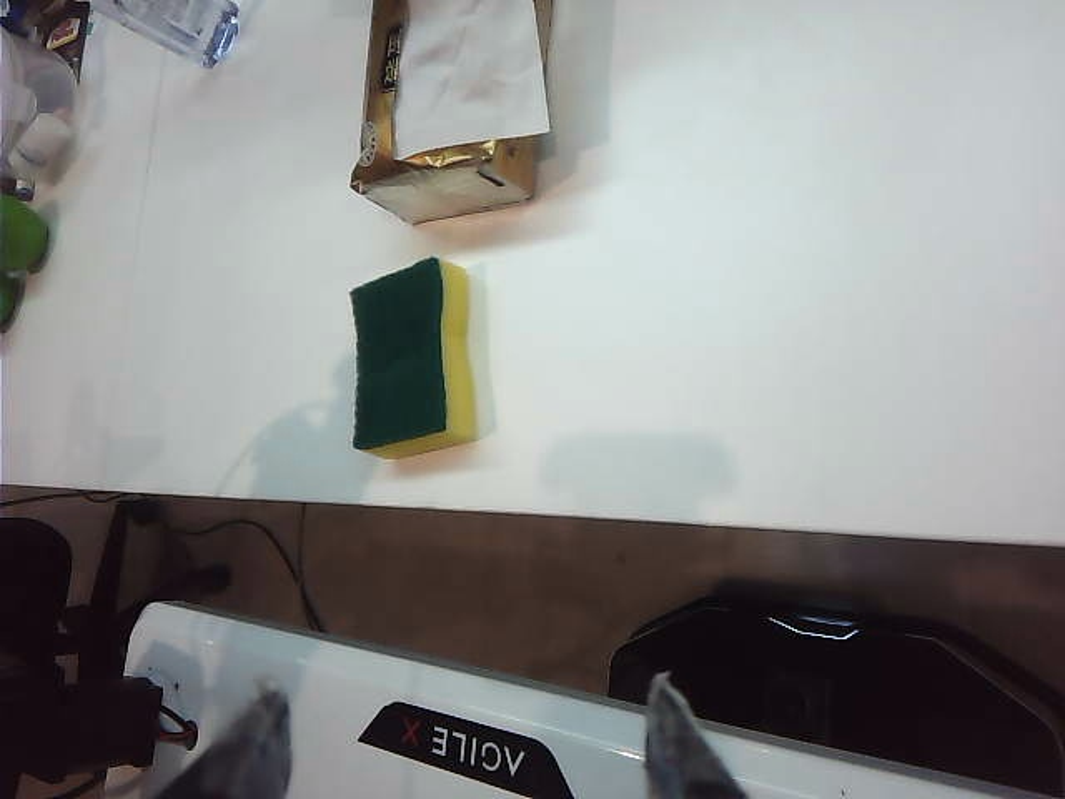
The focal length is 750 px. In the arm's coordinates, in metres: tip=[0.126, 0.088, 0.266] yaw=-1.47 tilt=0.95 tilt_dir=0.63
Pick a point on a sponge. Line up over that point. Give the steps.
Sponge: pixel (411, 315)
Where the gripper would land: (1038, 600)
Offset right in the image: about -0.235 m
Offset up in the image: about 0.157 m
Image right, in the arm's axes = (cos(yaw), sin(yaw)) = (cos(-1.47), sin(-1.47)) = (0.101, -0.995)
Image up, in the arm's axes = (-sin(yaw), cos(yaw)) = (0.995, 0.101)
Move = offset right * image right + offset up * image up = -0.235 * (0.101, -0.995) + 0.157 * (0.995, 0.101) = (0.132, 0.250) m
Goal = tip + move = (0.126, 0.088) + (0.132, 0.250) = (0.258, 0.338) m
Length of the move = sqrt(0.132^2 + 0.250^2) = 0.283 m
Lined up already (within 0.02 m)? 0.283 >= 0.02, so no
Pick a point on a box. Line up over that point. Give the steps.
Box: pixel (483, 175)
Where the gripper would land: (1038, 600)
Offset right in the image: about -0.177 m
Offset up in the image: about 0.223 m
Image right, in the arm's axes = (cos(yaw), sin(yaw)) = (cos(-1.47), sin(-1.47)) = (0.101, -0.995)
Image up, in the arm's axes = (-sin(yaw), cos(yaw)) = (0.995, 0.101)
Move = offset right * image right + offset up * image up = -0.177 * (0.101, -0.995) + 0.223 * (0.995, 0.101) = (0.204, 0.199) m
Goal = tip + move = (0.126, 0.088) + (0.204, 0.199) = (0.330, 0.287) m
Length of the move = sqrt(0.204^2 + 0.199^2) = 0.285 m
Lined up already (within 0.02 m)? 0.285 >= 0.02, so no
